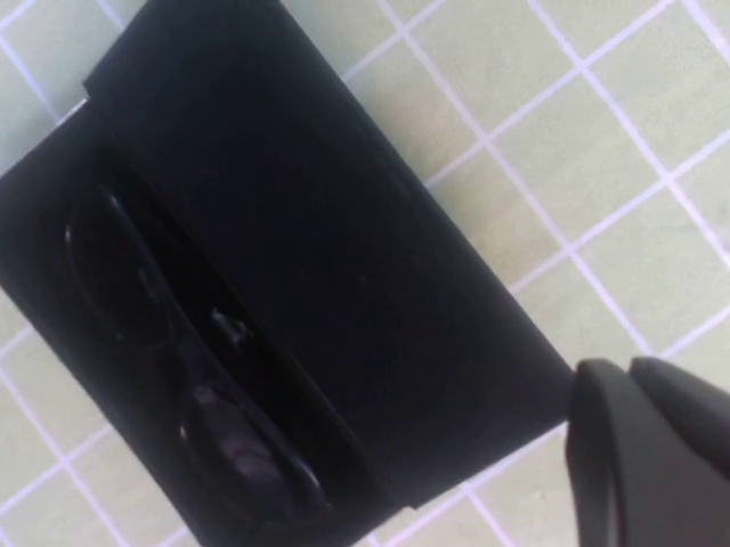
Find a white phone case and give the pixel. Not in this picture.
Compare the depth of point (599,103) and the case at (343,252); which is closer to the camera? The case at (343,252).
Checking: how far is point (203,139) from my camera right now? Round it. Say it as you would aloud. Twenty-one centimetres.
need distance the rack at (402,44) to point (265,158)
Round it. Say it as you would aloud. Not found.
